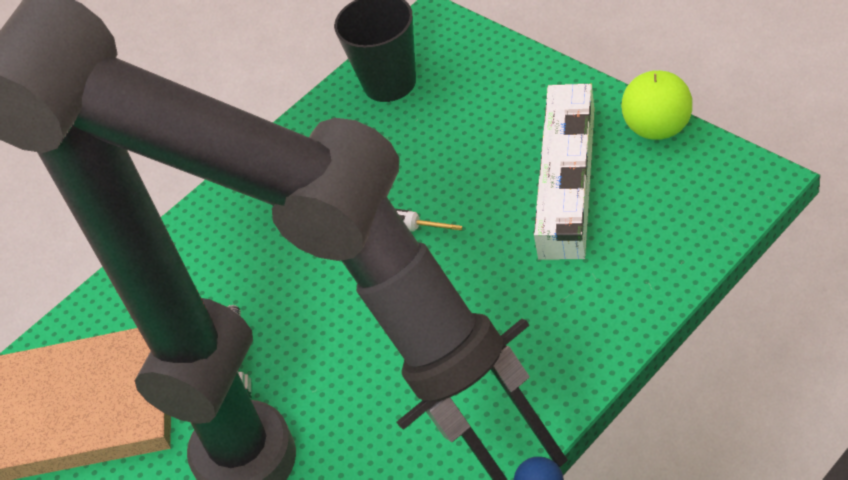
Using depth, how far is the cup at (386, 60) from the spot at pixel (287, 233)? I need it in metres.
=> 0.50
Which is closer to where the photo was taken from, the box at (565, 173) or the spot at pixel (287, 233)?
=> spot at pixel (287, 233)
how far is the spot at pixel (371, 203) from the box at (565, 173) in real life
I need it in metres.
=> 0.41
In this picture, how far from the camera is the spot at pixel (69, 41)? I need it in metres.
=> 0.89
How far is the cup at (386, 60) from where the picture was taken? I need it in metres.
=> 1.48
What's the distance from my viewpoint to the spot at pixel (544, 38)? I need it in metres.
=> 2.68
